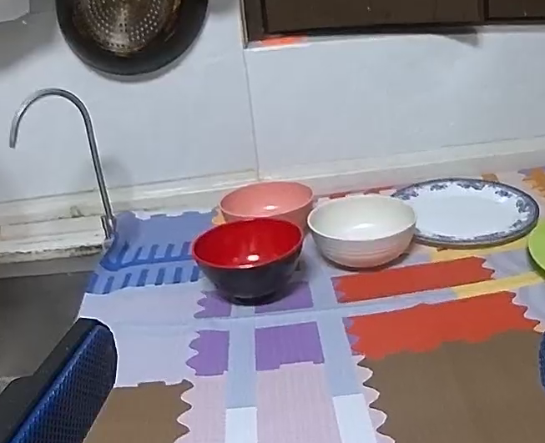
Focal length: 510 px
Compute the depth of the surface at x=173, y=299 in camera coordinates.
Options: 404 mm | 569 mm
569 mm
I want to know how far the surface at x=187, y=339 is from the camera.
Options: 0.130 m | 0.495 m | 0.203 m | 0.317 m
0.495 m
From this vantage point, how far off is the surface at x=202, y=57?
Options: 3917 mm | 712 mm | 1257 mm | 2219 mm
712 mm
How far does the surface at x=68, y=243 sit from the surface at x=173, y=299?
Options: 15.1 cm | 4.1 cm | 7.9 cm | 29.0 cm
29.0 cm
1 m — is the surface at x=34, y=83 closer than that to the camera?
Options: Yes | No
Yes
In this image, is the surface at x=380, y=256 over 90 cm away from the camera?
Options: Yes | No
No
